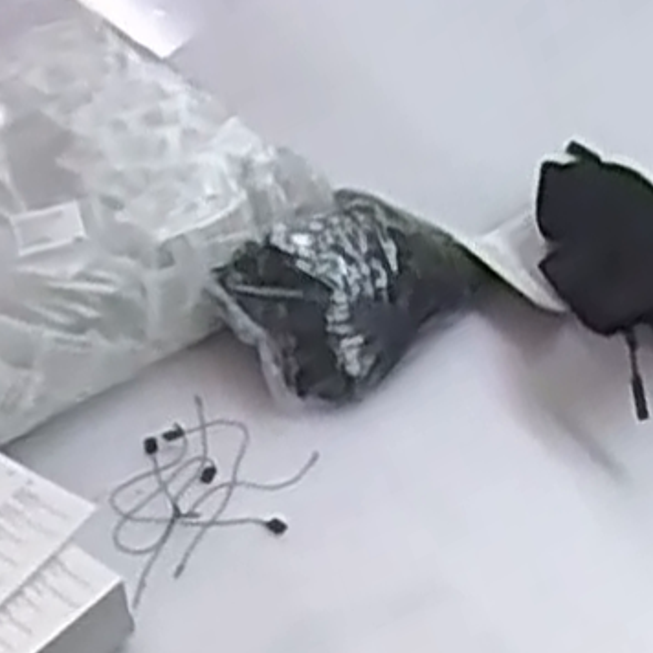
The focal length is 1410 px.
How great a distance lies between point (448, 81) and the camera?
1.252 meters

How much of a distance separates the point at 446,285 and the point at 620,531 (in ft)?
0.647

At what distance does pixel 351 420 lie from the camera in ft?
2.634

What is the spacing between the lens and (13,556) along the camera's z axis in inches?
27.02

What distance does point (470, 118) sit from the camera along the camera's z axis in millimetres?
1281

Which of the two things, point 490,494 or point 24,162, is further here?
point 24,162

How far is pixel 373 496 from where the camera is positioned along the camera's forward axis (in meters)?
0.758

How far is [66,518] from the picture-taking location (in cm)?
69.8

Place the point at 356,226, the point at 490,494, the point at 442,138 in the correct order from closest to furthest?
1. the point at 490,494
2. the point at 356,226
3. the point at 442,138

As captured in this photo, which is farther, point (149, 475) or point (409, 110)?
point (409, 110)

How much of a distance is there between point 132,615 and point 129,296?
0.619ft

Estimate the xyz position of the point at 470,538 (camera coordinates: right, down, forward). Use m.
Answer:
(0.075, 0.111, 0.728)

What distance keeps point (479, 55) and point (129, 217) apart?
50.9 cm

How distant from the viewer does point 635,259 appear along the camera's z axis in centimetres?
74.4

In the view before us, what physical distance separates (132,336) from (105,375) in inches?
1.23

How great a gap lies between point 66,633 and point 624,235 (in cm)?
35.1

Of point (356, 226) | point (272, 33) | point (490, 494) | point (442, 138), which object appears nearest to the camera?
point (490, 494)

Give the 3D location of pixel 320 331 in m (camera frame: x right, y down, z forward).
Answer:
(-0.004, 0.003, 0.800)

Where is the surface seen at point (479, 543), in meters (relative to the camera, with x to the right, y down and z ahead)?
(0.080, 0.113, 0.724)

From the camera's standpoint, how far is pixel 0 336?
2.538 ft

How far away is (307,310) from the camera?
79.9 centimetres

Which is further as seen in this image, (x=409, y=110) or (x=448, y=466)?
(x=409, y=110)

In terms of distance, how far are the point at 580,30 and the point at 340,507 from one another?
633 mm
